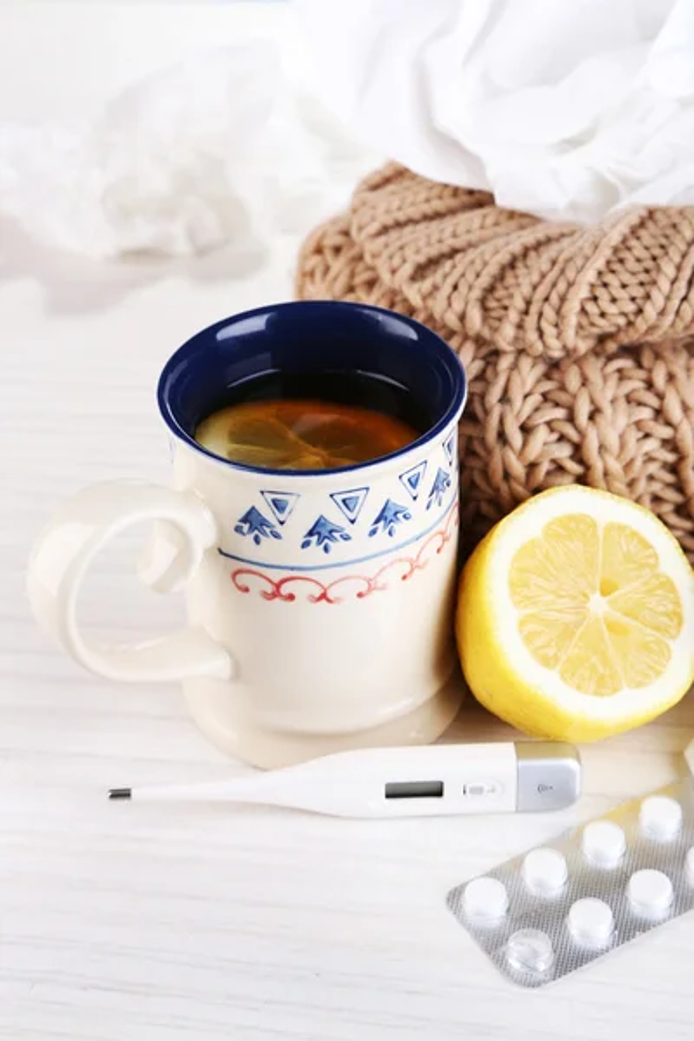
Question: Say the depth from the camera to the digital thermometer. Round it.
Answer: Maybe 22 in.

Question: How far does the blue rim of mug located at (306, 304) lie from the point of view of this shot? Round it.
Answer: Close to 23 in.

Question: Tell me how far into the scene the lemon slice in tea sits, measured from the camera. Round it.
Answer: 23 in or so.

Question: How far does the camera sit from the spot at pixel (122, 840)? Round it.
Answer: Roughly 22 in.

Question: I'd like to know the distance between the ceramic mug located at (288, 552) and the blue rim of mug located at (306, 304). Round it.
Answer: Approximately 3 in.

